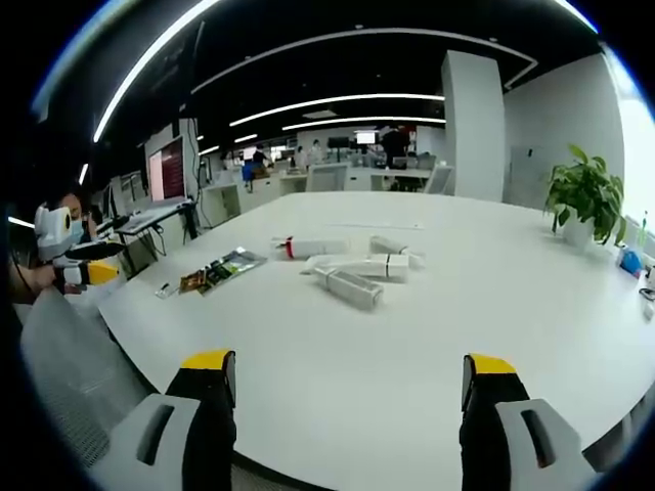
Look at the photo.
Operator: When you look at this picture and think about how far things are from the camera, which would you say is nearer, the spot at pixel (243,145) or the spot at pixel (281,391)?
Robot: the spot at pixel (281,391)
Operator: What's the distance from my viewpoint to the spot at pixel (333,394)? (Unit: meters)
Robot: 0.176 m
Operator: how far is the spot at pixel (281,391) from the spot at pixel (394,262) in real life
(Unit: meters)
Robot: 0.254 m
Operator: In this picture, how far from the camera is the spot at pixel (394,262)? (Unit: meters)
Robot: 0.345 m
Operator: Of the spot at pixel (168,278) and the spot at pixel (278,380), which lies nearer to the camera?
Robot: the spot at pixel (278,380)
